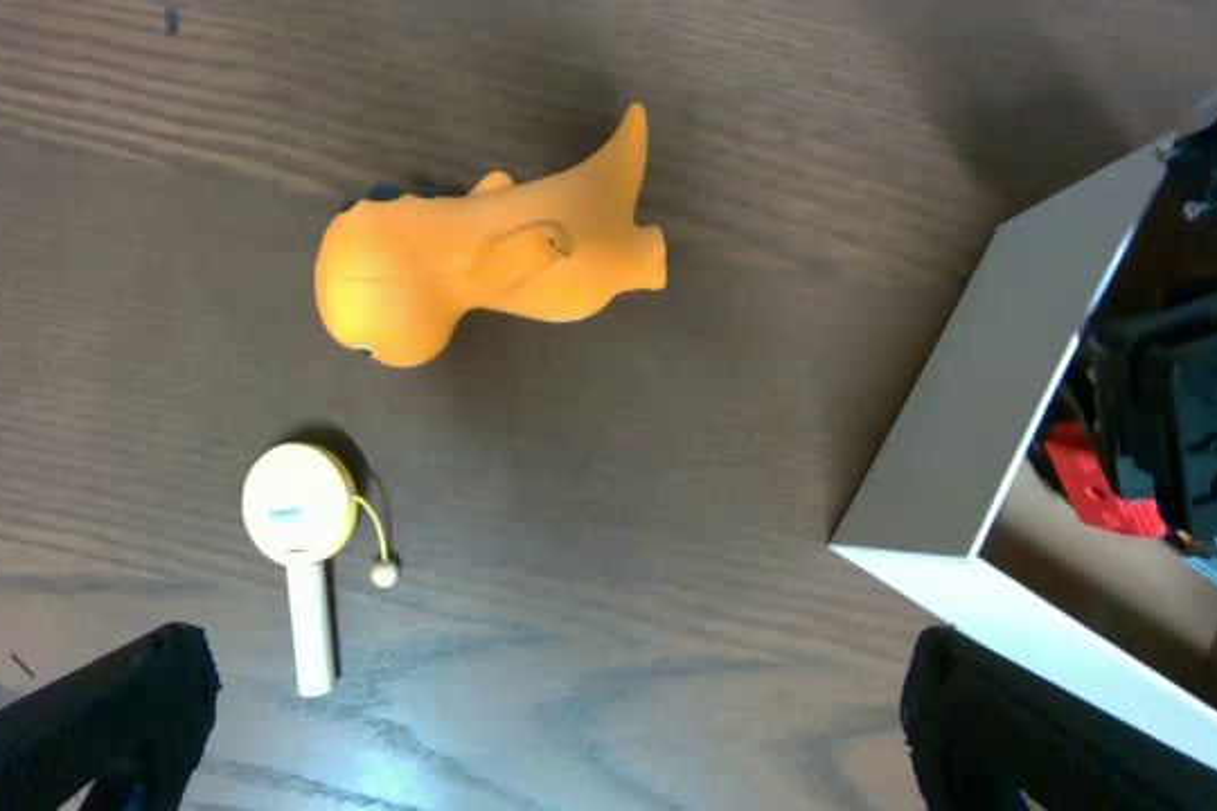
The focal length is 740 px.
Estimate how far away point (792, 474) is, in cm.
33.7
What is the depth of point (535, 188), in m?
0.289
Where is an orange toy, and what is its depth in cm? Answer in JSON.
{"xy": [535, 248], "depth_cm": 26.1}
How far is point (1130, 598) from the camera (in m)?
0.341
